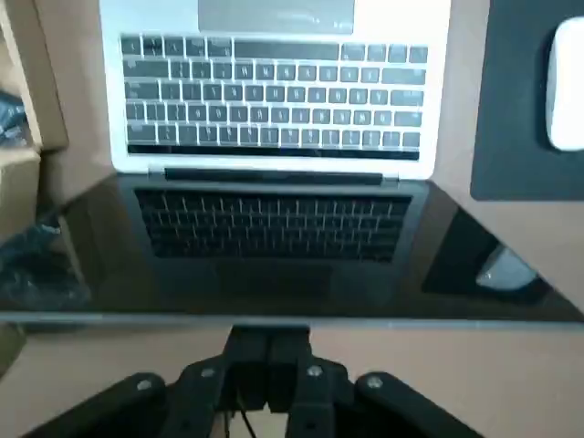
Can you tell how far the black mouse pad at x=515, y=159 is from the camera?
342 millimetres.
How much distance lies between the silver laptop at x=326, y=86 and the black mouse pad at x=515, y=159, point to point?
198 millimetres.
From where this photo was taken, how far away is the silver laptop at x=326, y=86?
320 millimetres.
